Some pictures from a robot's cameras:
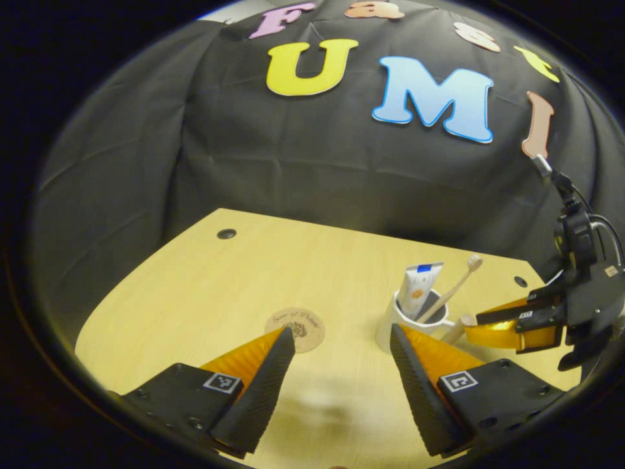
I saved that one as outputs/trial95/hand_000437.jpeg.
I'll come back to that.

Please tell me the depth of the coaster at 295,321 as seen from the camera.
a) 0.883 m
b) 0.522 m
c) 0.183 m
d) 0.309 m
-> d
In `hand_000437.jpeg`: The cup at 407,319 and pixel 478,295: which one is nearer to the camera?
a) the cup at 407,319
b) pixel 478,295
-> a
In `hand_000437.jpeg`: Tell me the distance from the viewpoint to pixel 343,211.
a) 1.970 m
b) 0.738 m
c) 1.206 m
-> b
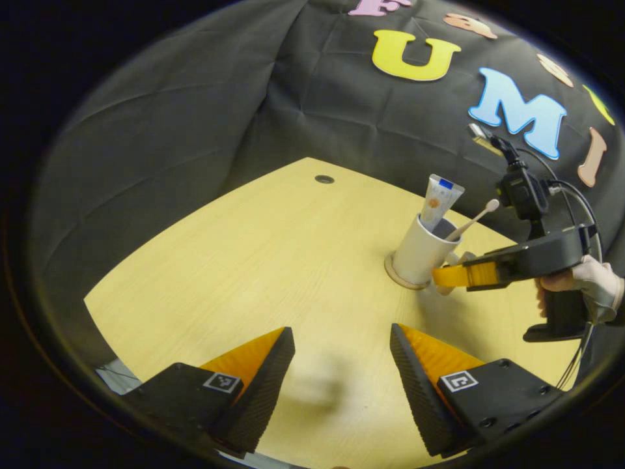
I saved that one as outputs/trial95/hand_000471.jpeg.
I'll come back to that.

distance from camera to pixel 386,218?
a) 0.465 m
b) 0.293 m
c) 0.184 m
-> a
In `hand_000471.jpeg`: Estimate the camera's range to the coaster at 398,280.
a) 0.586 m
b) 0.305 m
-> b
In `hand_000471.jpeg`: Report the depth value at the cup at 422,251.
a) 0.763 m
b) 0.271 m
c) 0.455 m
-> b
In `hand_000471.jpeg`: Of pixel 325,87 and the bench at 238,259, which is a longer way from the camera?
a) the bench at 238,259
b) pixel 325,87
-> b
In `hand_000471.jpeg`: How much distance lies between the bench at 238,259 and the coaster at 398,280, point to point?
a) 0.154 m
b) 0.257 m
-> b
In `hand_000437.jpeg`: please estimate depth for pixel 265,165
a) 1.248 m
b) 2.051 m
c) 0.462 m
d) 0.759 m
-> d
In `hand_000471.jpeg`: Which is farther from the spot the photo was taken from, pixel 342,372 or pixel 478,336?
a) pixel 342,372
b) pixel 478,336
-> b
